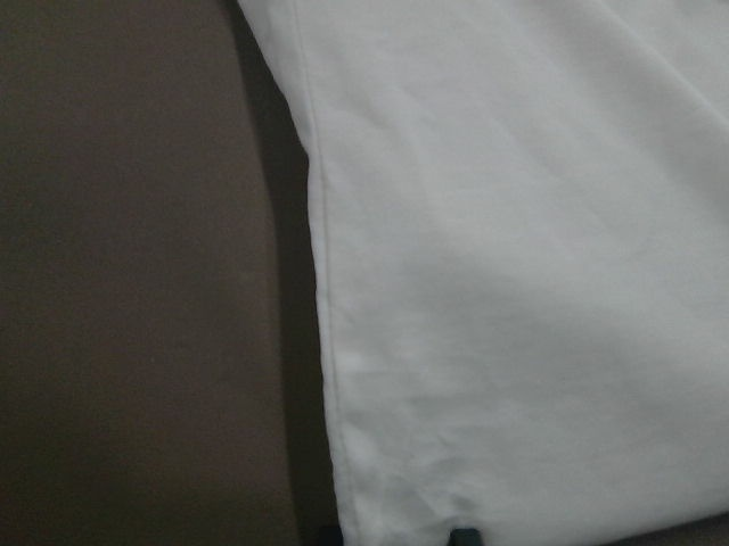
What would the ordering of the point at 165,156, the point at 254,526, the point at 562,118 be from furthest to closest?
1. the point at 562,118
2. the point at 165,156
3. the point at 254,526

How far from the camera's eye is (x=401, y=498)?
153mm

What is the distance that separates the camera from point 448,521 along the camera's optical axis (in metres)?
0.154

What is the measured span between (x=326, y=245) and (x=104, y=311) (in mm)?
69

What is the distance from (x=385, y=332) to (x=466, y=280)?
0.031 m

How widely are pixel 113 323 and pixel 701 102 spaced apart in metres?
0.229

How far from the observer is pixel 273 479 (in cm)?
15.2

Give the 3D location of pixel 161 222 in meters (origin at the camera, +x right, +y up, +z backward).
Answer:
(-0.064, 0.017, -0.165)

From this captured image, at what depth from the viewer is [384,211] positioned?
0.570ft

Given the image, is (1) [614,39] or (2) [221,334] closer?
(2) [221,334]

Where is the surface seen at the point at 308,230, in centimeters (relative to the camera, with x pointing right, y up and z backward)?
(-1.9, 1.5, -17.3)

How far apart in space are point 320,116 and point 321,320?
6.9 centimetres

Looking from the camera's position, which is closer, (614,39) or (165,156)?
(165,156)

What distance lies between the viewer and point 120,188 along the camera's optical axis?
166mm

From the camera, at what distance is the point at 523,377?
0.555 ft

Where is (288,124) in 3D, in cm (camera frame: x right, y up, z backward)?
(-2.6, 5.2, -18.1)

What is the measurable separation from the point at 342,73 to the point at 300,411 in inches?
4.52

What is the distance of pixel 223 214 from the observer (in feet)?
0.556

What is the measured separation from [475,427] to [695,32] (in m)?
0.187

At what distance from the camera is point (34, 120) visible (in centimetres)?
16.7

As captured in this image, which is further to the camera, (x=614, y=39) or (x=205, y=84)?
(x=614, y=39)

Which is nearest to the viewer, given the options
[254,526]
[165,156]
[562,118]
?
[254,526]

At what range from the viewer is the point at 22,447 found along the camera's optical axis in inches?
5.64
